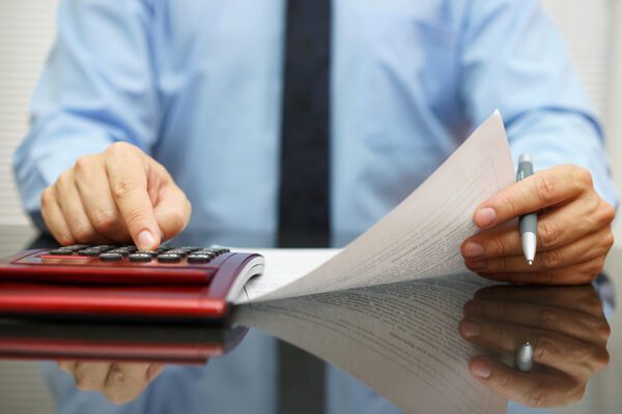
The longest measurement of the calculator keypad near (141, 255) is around 117 mm.
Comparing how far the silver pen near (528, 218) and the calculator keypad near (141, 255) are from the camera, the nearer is the calculator keypad.
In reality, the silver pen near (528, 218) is 11 mm wide.
